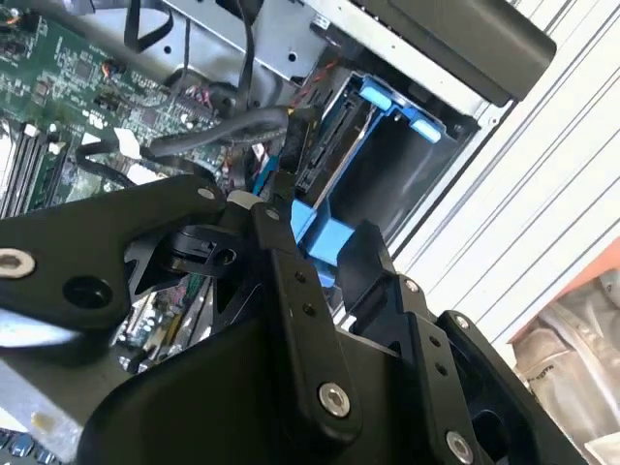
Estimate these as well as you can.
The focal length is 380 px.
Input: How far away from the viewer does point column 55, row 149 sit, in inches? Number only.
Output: 12
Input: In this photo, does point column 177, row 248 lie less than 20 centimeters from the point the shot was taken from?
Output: Yes
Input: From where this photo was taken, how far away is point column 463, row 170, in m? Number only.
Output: 0.20
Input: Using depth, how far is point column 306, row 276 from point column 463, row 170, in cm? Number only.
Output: 14
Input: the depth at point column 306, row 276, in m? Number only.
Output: 0.09
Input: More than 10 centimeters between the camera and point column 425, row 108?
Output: Yes
